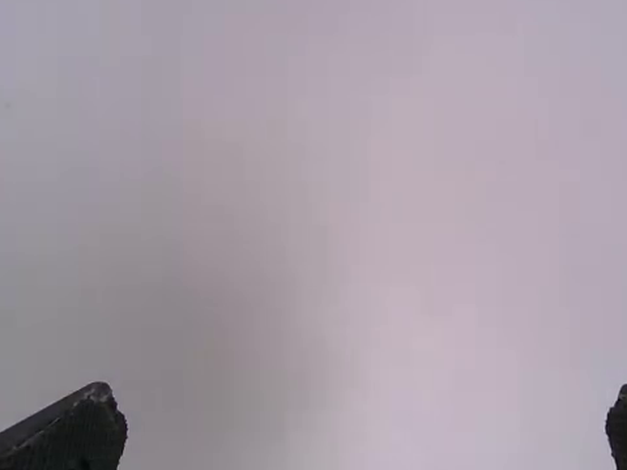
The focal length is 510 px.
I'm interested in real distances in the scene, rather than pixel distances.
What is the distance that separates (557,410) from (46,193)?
0.907 ft

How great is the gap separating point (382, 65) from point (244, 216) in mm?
112

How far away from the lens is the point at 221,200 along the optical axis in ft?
0.842

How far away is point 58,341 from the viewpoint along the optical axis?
0.239m

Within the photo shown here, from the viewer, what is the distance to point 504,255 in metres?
0.268

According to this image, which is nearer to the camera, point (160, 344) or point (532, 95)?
point (160, 344)

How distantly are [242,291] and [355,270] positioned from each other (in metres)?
0.057

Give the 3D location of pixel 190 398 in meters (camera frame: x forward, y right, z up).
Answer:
(0.241, -0.056, -0.075)

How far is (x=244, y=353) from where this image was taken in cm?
24.7

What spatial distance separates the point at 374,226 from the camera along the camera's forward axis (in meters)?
0.263

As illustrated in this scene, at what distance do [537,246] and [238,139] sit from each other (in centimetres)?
17.0

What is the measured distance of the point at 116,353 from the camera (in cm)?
24.1

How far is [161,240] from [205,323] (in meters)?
0.045

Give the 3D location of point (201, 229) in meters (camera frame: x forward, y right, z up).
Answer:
(0.253, -0.054, 0.003)

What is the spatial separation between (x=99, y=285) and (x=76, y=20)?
0.133 meters

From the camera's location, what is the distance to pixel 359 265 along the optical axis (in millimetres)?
259

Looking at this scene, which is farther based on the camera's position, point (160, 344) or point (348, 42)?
point (348, 42)

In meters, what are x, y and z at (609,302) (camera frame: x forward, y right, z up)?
(0.271, 0.165, -0.038)

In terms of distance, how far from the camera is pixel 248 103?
0.266 m

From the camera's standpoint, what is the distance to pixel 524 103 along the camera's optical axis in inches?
11.16

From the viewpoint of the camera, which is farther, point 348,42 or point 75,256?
point 348,42
